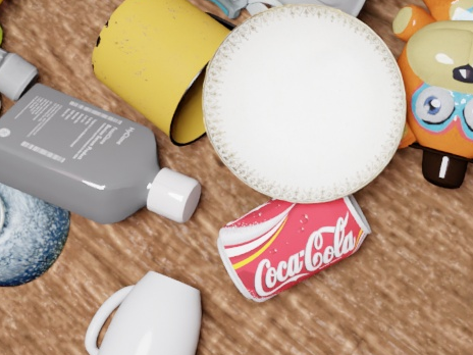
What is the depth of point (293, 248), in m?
0.677
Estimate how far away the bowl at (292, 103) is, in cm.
69.5
